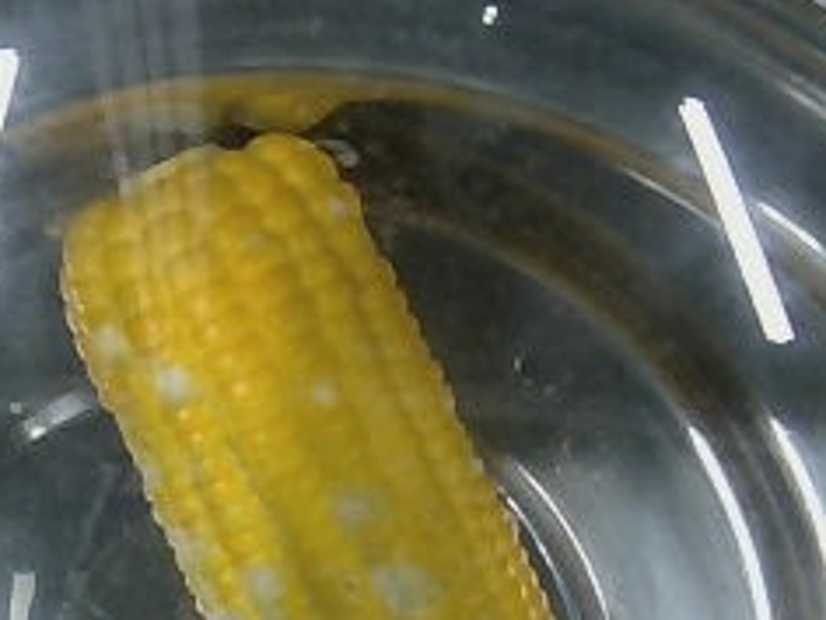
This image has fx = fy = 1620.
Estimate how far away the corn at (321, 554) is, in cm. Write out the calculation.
Real size ≈ 4.6 cm
Endpoints: (200, 612), (485, 477)
Size in pixels = sqrt((485 - 200)^2 + (612 - 477)^2) = 315 px
Depth = focal length * real size / size in pixels = 1620 * 4.6 / 315 = 23.7 cm
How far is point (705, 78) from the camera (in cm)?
20.1
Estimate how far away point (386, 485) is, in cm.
22.8
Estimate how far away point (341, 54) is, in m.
0.21
